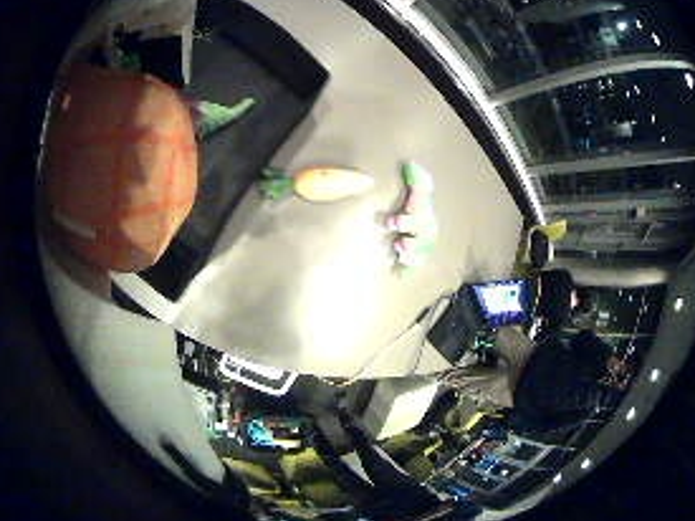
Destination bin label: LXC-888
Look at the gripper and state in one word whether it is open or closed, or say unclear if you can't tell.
Unclear
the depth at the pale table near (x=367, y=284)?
About 48.9 centimeters from the camera.
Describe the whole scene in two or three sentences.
A fisheye view shows a pale table with a few colourful items on it and a dark tray-like object near a large orange object at the left. A person in dark clothing is near a lit screen at the lower right. Large dark windows run along the upper right.
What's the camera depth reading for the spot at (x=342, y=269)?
Roughly 45.0 centimeters from the viewpoint.
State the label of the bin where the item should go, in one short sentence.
The item should go to the bin labelled LXC-888.
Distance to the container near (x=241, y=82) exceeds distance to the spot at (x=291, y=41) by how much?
My estimate is 8.6 centimeters.
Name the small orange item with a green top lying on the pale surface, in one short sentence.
It looks like a toy carrot.
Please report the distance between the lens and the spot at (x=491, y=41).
Maybe 62.4 centimeters.
